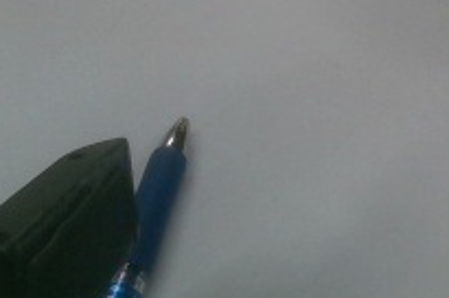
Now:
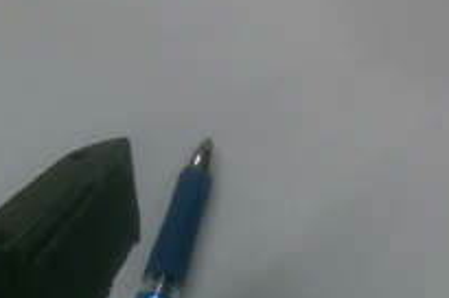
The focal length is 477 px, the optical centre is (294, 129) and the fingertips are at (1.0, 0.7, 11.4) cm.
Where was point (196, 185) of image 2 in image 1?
[168, 167]
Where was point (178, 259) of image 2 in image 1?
[145, 247]
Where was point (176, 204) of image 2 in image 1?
[145, 187]
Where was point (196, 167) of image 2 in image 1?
[168, 148]
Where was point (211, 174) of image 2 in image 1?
[186, 156]
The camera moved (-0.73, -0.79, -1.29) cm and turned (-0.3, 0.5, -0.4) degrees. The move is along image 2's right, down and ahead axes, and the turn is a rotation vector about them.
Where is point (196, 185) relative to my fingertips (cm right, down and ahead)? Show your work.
Match in image 1: (168, 167)
Lens distortion: small
Without the rotation = (168, 167) rotated by (0.3, -0.5, 0.4) degrees = (163, 164)
Parallax in x = 163 - 196 = -33 px
Pixels from centre = 163 - 294 = -131 px
Depth = (focal length × move right - pixels from centre × move ahead) / parallax = (477 × (-0.73) - (-131) × (-1.29)) / (-33) = (-348.21 - 168.99) / (-33) = -517.2 / (-33) = 15.7 cm
Right of the camera = (x - centre x) × depth / focal length = (196 - 294) × 15.7 / 477 = -3.2 cm
Down from the camera = (y - centre y) × depth / focal length = (185 - 129) × 15.7 / 477 = 1.8 cm
From the fingertips = (right, down, depth) - fingertips = (-3.2, 1.8, 15.7) - (1.0, 0.7, 11.4) = (-4.2, 1.1, 4.3) cm
Between the fingers? no
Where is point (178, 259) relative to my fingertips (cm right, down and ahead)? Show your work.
Match in image 1: (145, 247)
Lens distortion: small
Without the rotation = (145, 247) rotated by (0.3, -0.5, 0.4) degrees = (140, 244)
Parallax in x = 140 - 178 = -38 px
Pixels from centre = 140 - 294 = -154 px
Depth = (focal length × move right - pixels from centre × move ahead) / parallax = (477 × (-0.73) - (-154) × (-1.29)) / (-38) = (-348.21 - 198.66) / (-38) = -546.87 / (-38) = 14.4 cm
Right of the camera = (x - centre x) × depth / focal length = (178 - 294) × 14.4 / 477 = -3.5 cm
Down from the camera = (y - centre y) × depth / focal length = (259 - 129) × 14.4 / 477 = 3.9 cm
From the fingertips = (right, down, depth) - fingertips = (-3.5, 3.9, 14.4) - (1.0, 0.7, 11.4) = (-4.5, 3.2, 3.0) cm
Between the fingers? no
